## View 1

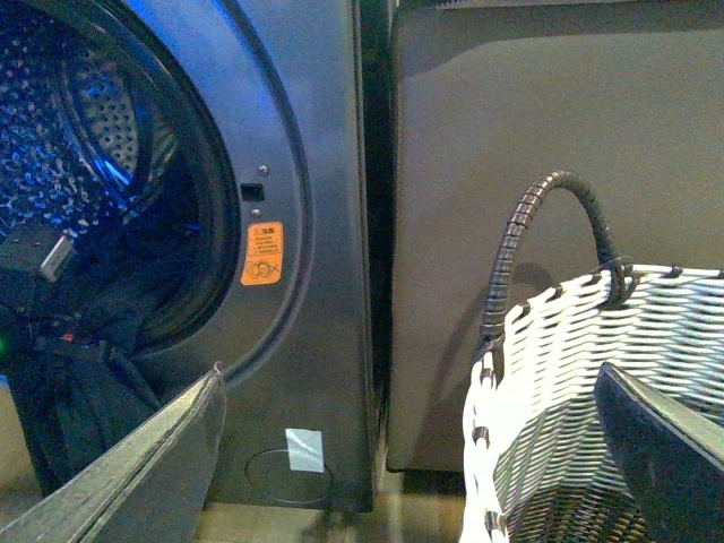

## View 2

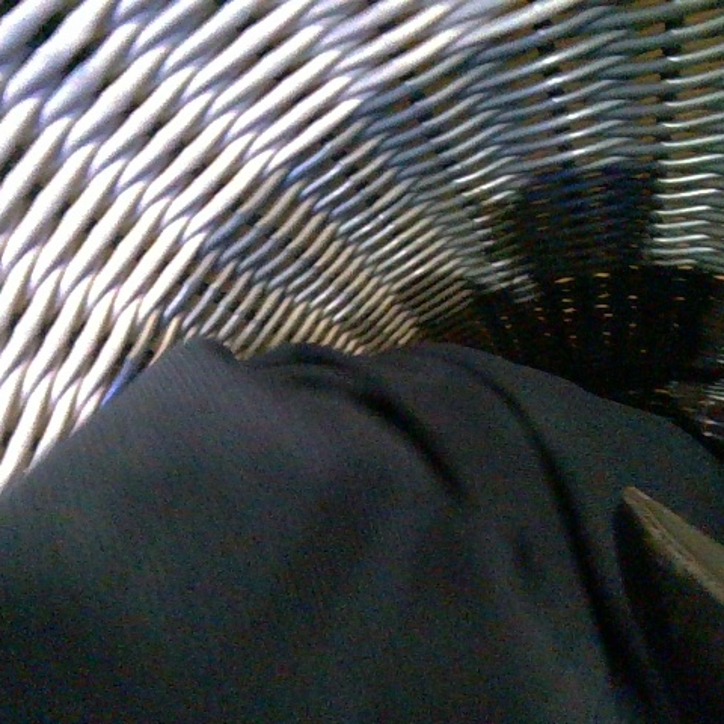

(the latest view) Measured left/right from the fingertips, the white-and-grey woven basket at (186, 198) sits 62 mm left.
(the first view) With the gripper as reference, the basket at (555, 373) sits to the right.
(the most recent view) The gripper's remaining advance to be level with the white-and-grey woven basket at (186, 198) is 106 mm.
